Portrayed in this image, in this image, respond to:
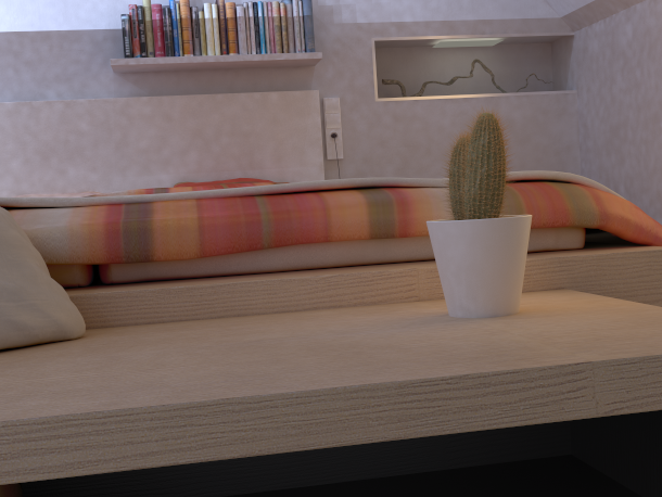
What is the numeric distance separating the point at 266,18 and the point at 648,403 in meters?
3.62

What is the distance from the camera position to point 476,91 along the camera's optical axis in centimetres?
498

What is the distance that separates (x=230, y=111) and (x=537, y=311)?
3.25m

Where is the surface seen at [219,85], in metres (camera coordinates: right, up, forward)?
(-0.51, 0.75, 4.46)

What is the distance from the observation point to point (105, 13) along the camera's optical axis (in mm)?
4370

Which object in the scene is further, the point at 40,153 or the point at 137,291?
the point at 40,153

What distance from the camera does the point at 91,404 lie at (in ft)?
2.81

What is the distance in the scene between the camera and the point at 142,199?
166cm

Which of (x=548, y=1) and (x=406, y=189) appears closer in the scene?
(x=406, y=189)

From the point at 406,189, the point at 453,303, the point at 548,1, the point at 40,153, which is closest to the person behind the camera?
the point at 453,303

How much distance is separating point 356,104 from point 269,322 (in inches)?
130

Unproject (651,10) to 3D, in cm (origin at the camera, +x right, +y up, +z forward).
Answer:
(133, 99, 398)

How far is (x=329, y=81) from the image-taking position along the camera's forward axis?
14.9ft

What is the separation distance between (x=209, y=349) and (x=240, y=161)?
3297 millimetres

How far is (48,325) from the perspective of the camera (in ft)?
4.23

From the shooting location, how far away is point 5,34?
431 cm

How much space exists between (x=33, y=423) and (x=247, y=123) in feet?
12.0

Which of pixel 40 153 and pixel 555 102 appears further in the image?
pixel 555 102

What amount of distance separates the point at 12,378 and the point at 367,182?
0.85 metres

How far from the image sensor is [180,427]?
32.8 inches

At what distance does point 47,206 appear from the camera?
5.43ft

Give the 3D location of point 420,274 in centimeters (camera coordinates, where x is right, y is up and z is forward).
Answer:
(14, -4, 153)

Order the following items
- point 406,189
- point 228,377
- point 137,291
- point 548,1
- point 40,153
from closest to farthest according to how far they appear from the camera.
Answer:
1. point 228,377
2. point 137,291
3. point 406,189
4. point 40,153
5. point 548,1
